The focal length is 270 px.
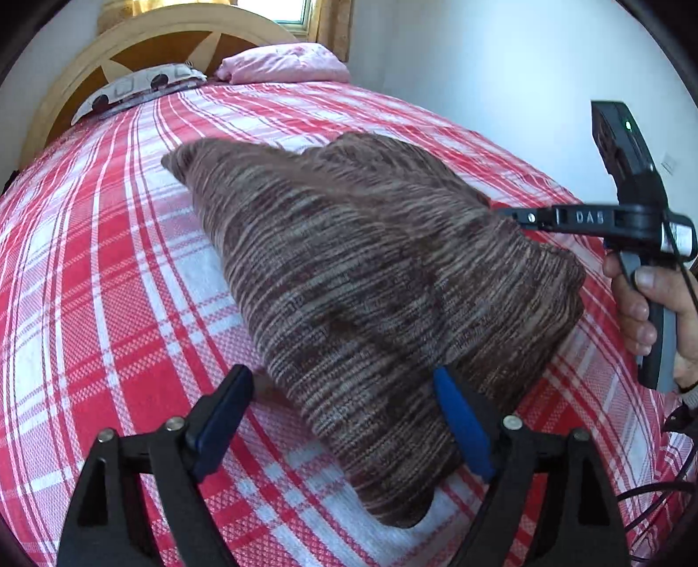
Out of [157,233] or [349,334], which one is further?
[157,233]

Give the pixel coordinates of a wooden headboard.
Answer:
[173, 36]

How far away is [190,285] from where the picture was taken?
5.62 inches

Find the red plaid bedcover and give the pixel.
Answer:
(108, 260)

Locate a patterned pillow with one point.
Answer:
(138, 86)

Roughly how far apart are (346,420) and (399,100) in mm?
1030

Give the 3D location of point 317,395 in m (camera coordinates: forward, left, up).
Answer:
(0.089, 0.011, -0.039)

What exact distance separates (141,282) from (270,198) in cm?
10.8

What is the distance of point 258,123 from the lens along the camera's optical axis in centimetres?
37.0

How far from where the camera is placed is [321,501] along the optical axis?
0.08 metres

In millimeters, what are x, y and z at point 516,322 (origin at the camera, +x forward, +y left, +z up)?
(116, -85, -19)

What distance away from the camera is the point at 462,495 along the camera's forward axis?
8.4 cm

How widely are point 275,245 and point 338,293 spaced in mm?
33

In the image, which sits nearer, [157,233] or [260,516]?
[260,516]

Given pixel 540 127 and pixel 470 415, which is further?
pixel 540 127

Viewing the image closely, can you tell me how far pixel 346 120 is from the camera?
0.43 meters

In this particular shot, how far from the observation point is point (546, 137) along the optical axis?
0.98 metres

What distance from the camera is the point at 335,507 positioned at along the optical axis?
3.15 inches

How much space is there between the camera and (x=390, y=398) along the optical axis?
3.47 inches

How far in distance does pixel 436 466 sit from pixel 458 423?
2.1 centimetres

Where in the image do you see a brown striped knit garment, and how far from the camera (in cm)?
[350,270], 10.5 cm

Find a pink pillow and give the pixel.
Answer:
(284, 62)
